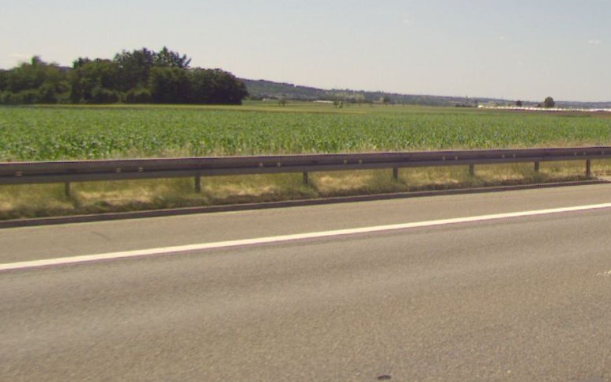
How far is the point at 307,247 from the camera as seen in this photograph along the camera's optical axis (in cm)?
926

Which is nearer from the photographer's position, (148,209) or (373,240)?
(373,240)

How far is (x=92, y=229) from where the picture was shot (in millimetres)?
11081

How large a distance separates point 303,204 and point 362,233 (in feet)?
12.3

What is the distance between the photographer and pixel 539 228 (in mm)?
10090

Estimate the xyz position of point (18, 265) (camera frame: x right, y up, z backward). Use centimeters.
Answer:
(-287, -71, -902)

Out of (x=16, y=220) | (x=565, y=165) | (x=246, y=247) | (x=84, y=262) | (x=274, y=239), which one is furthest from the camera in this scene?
(x=565, y=165)

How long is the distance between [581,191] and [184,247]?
8.91 metres

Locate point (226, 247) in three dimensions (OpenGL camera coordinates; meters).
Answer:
(-0.84, -0.60, -9.31)

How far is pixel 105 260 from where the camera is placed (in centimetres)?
876

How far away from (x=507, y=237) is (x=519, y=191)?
5991 mm

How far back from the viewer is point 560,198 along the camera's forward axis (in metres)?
13.8

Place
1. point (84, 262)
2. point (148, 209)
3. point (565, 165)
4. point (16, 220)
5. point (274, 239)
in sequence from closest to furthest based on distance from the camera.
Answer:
point (84, 262) → point (274, 239) → point (16, 220) → point (148, 209) → point (565, 165)

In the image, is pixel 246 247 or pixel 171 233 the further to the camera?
pixel 171 233

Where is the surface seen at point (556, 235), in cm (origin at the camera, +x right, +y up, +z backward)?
(315, -56, -957)

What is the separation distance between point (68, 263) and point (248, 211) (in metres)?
4.47

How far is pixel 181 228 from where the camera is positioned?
1100 cm

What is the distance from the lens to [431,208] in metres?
12.6

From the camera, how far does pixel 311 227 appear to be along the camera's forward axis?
1074 cm

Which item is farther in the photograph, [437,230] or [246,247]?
[437,230]

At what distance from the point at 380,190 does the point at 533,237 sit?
5433 mm

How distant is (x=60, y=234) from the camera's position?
1080 cm

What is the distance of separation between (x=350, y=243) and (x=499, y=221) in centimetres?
275
